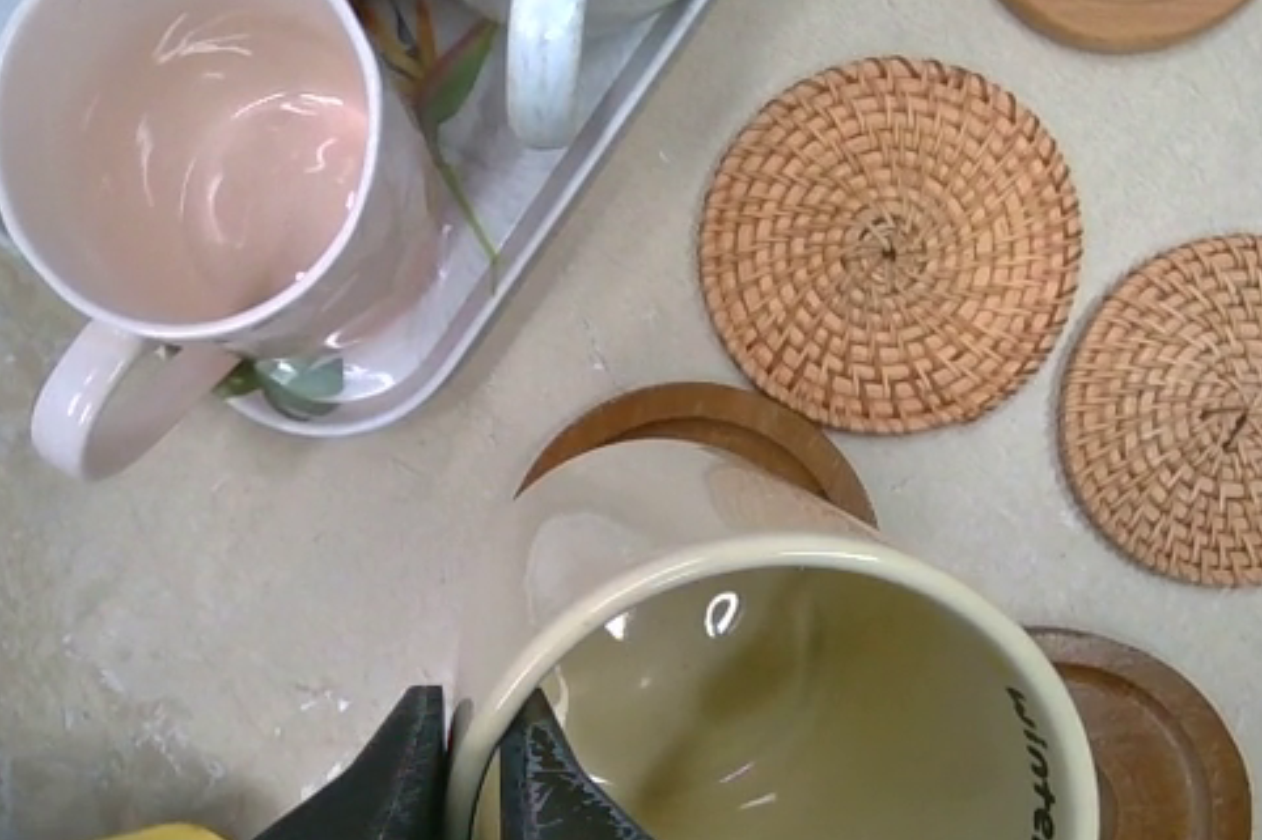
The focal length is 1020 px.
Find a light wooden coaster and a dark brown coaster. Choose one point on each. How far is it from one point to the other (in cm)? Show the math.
Light wooden coaster: pixel (891, 218), depth ≈ 29.0 cm
Dark brown coaster: pixel (1169, 765), depth ≈ 28.7 cm
Difference in the image plane ≈ 17.5 cm
Depth difference = 29.0 − 28.7 = 0.3 cm
Total distance = √(difference in the image plane² + depth difference²) = √(17.5² + 0.3²) = 17.5 cm
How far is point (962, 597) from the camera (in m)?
0.121
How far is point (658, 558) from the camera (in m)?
0.119
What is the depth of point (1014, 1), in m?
0.285
